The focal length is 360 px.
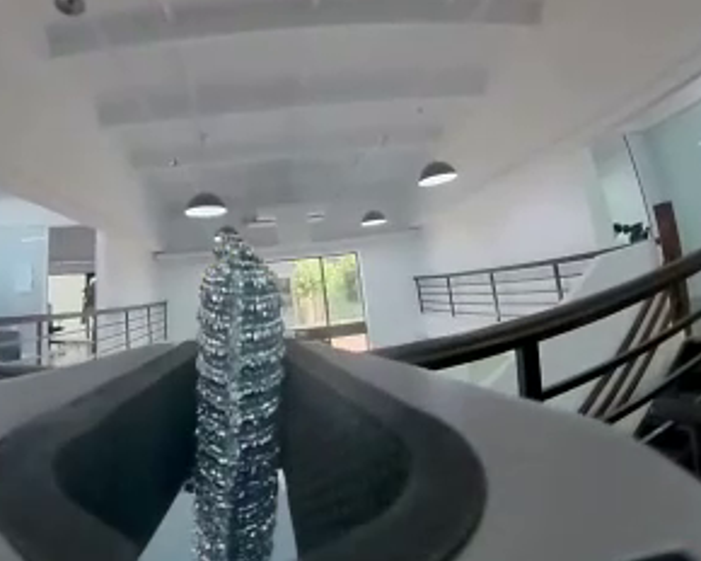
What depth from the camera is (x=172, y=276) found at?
21.275 feet

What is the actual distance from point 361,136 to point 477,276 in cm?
285.2

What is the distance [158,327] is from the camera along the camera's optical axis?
620.7 cm

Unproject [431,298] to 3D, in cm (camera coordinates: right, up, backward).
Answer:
(154.0, -36.5, -741.0)

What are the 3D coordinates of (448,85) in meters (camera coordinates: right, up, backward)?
(1.382, 2.391, -4.366)

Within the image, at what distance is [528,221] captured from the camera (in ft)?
16.038

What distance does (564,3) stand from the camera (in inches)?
120.73

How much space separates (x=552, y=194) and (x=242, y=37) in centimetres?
406.0

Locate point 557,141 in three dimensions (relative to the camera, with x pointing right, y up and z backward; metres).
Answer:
(2.390, 1.381, -3.872)

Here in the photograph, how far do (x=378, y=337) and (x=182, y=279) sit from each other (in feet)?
12.819

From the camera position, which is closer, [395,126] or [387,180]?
[395,126]

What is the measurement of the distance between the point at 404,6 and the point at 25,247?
6.095 metres

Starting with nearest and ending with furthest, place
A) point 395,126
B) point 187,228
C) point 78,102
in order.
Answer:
point 78,102 < point 395,126 < point 187,228

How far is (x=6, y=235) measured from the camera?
4068mm

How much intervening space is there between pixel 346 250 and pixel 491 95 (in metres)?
3.903

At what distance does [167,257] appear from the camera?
6461mm

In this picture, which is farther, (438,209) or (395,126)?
(438,209)

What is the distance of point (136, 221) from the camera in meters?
5.061

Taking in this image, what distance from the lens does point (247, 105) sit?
3831 mm

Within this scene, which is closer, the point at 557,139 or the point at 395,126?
the point at 557,139

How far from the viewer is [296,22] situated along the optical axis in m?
2.707

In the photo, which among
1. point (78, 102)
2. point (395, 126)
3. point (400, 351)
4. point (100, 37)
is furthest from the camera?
point (395, 126)

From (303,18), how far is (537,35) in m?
2.762
